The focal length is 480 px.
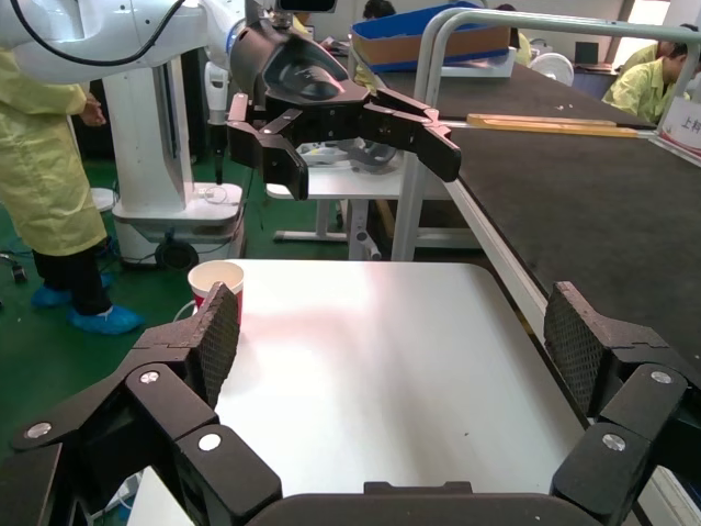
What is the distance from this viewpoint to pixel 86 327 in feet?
5.890

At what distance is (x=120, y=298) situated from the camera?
6.642ft

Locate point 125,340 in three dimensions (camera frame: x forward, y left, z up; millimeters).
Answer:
(1771, 830, -288)

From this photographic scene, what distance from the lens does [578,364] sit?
0.121 m

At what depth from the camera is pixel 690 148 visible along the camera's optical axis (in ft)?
2.935

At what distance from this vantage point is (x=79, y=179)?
160.5 centimetres

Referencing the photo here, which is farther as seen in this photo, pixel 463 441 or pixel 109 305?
pixel 109 305

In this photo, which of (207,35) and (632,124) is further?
(632,124)

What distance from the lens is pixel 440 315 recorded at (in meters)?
0.780

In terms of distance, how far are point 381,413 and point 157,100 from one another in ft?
5.486

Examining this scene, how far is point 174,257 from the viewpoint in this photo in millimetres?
2126

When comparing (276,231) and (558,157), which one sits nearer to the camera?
(558,157)

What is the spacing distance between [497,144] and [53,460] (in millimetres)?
921

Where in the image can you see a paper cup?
[217, 279]

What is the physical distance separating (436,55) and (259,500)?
984mm

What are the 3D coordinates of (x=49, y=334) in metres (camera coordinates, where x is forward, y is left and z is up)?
(1.785, 1.119, -0.266)

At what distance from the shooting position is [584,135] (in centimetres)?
97.7

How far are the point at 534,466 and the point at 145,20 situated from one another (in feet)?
2.109
